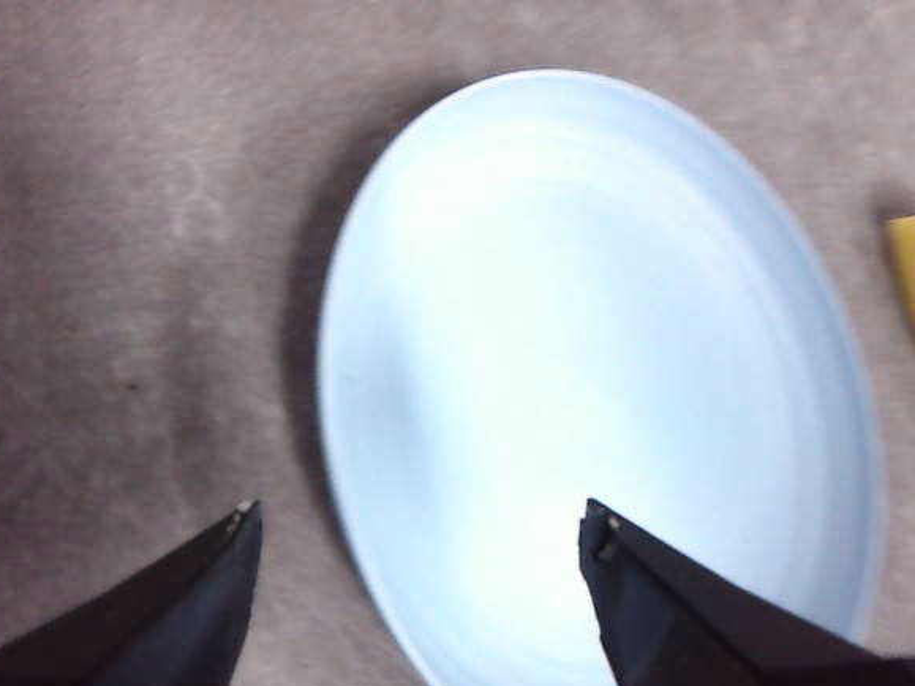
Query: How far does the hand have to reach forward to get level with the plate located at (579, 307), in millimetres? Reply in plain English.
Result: The approach depth from the fingertips to the plate located at (579, 307) is about 111 mm.
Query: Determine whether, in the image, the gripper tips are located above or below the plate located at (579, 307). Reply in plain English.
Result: The gripper tips appear below the plate located at (579, 307) in the image.
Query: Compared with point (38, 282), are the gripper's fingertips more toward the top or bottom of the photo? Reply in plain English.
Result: The gripper's fingertips are closer to the bottom edge than point (38, 282).
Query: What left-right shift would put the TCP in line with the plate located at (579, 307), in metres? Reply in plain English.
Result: Measured left/right from the fingertips, the plate located at (579, 307) sits 0.051 m right.
